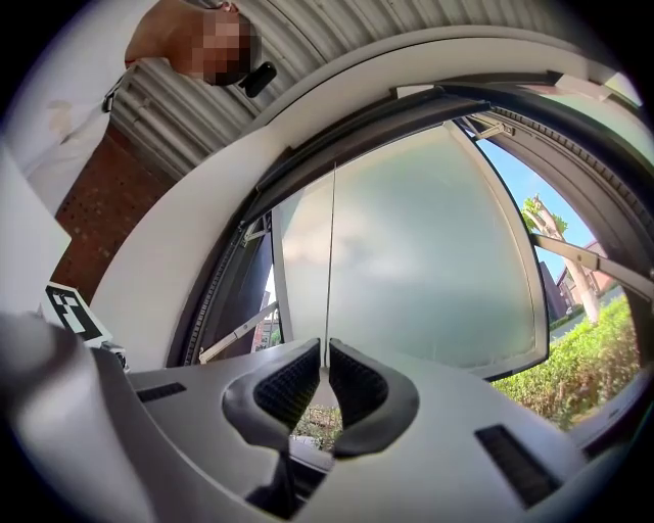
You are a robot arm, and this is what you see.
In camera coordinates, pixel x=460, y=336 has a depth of 285 millimeters.
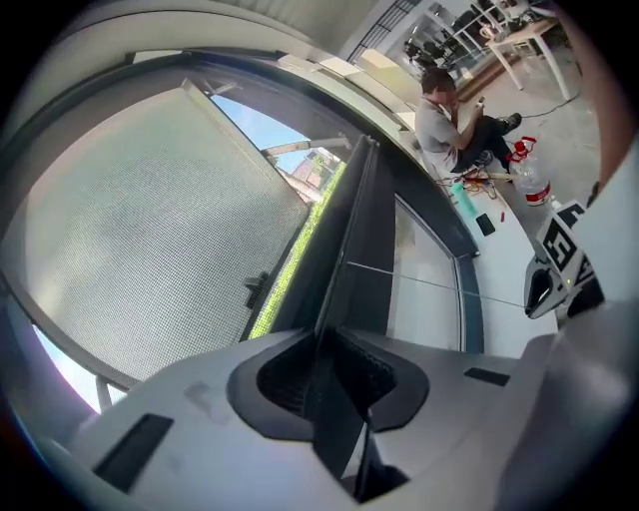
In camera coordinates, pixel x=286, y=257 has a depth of 527 millimeters.
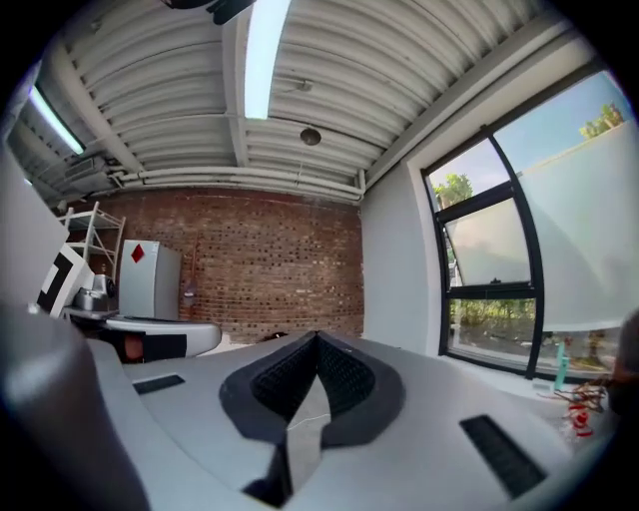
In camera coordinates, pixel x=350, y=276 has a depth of 2265 millimeters.
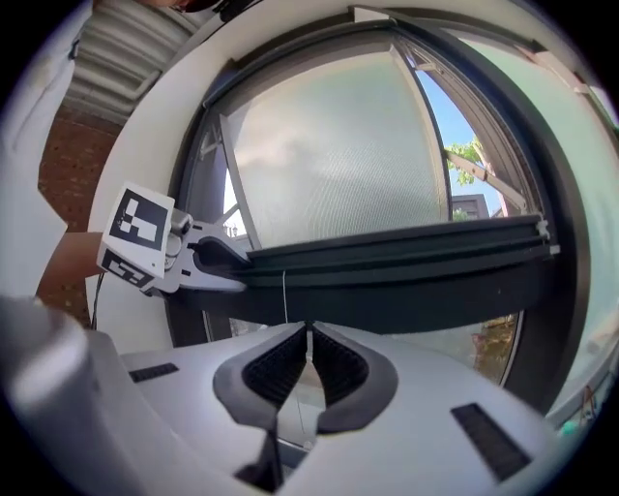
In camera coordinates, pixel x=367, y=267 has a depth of 158 millimeters.
